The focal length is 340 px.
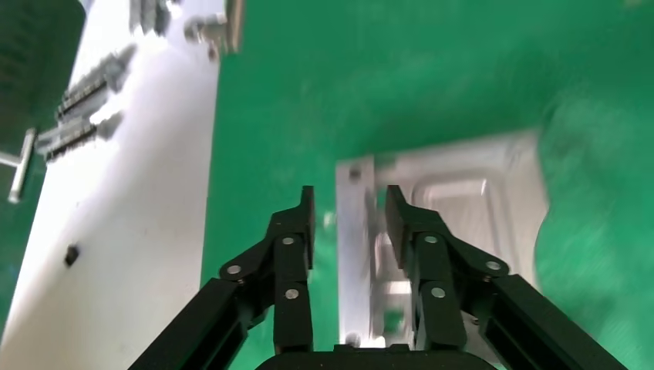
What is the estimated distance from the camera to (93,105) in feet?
1.81
